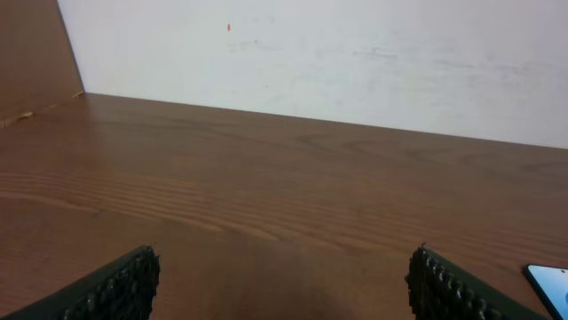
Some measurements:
Lining my fingers up with the phone at column 547, row 278 takes a sideways move of 11 in right.
In the gripper's forward direction, the gap from the tips to the phone at column 547, row 278 measures 5 in.
To bring the jaws onto the phone at column 547, row 278 vertically in the wrist view, the gripper should travel 6 in down.
